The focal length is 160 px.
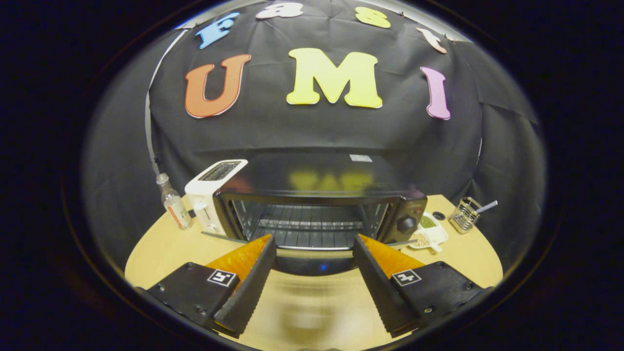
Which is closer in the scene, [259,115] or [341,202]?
[341,202]

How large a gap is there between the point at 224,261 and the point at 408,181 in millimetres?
297

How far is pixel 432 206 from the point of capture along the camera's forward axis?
0.46 meters

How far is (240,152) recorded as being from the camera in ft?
1.75

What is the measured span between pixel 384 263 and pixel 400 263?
0.042 ft

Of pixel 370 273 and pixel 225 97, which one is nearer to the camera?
pixel 370 273

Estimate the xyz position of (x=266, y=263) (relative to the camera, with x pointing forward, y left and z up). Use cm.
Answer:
(10.8, 4.2, -8.3)

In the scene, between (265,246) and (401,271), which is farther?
(265,246)

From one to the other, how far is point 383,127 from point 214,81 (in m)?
0.72

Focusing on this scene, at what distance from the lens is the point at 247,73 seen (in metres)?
0.42

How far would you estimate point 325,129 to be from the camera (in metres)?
0.53

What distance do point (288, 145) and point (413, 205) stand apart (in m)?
0.46

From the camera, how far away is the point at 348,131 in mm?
533

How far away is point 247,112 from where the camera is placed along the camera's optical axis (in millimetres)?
487

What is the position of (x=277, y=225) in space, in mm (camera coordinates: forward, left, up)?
(338, 90, -125)

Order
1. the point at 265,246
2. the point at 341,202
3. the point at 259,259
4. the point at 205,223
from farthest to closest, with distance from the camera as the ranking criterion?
the point at 205,223, the point at 341,202, the point at 265,246, the point at 259,259

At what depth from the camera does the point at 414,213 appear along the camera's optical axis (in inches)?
8.36

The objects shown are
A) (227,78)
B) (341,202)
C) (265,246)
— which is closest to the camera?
(265,246)

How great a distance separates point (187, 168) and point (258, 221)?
506 millimetres

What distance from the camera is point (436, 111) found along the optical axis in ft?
1.54

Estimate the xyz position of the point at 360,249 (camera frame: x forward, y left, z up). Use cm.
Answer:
(12.5, -4.0, -7.5)

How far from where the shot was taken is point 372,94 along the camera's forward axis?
48.6 cm

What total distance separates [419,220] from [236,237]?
0.33m
